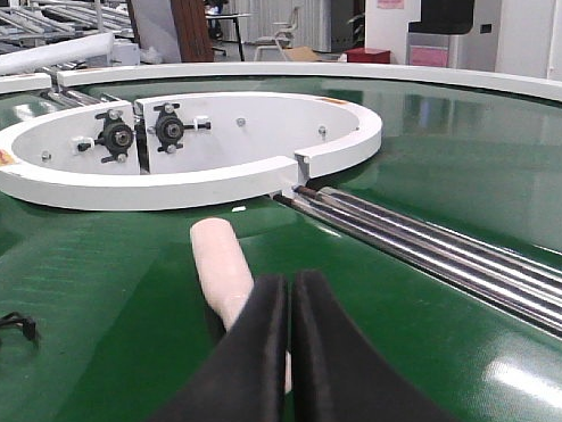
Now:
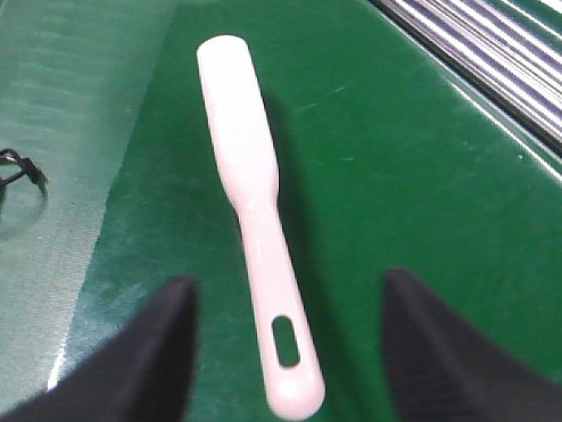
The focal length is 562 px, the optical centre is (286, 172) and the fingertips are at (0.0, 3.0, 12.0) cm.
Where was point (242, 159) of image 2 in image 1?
[223, 278]
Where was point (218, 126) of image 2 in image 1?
[204, 265]
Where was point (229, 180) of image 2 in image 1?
[210, 292]
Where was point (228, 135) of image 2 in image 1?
[211, 267]
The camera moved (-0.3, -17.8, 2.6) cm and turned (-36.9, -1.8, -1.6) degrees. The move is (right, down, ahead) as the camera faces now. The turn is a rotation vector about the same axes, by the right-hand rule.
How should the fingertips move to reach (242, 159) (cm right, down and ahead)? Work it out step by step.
Match in image 1: (223, 278)
Lens distortion: small
With the camera's turn undone = (223, 278) rotated by (36.9, 1.8, 1.6) degrees = (239, -106)
Parallax in y = -106 - 159 = -265 px
Pixels from centre = -106 - 172 = -278 px
Depth = (focal length · move down - pixels from centre · move ahead) / parallax = (562 · (-17.8) - (-278) · 2.6) / (-265) = (-10003.6 - (-722.8)) / (-265) = -9280.8 / (-265) = 35.0 cm
Right of the camera = (x - centre x) · depth / focal length = (242 - 286) · 35.0 / 562 = -2.7 cm
Down from the camera = (y - centre y) · depth / focal length = (159 - 172) · 35.0 / 562 = -0.8 cm
From the fingertips = (right, down, depth) - fingertips = (-2.7, -0.8, 35.0) - (0.0, 3.0, 12.0) = (-2.7, -3.8, 23.0) cm
Is that point where the fingertips would close? no
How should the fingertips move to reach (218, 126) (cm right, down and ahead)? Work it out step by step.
Match in image 1: (204, 265)
Lens distortion: small
With the camera's turn undone = (204, 265) rotated by (36.9, 1.8, 1.6) degrees = (217, -123)
Parallax in y = -123 - 126 = -249 px
Pixels from centre = -123 - 172 = -295 px
Depth = (focal length · move down - pixels from centre · move ahead) / parallax = (562 · (-17.8) - (-295) · 2.6) / (-249) = (-10003.6 - (-767)) / (-249) = -9236.6 / (-249) = 37.1 cm
Right of the camera = (x - centre x) · depth / focal length = (218 - 286) · 37.1 / 562 = -4.5 cm
Down from the camera = (y - centre y) · depth / focal length = (126 - 172) · 37.1 / 562 = -3.0 cm
From the fingertips = (right, down, depth) - fingertips = (-4.5, -3.0, 37.1) - (0.0, 3.0, 12.0) = (-4.5, -6.0, 25.1) cm
Is that point where the fingertips would close? no
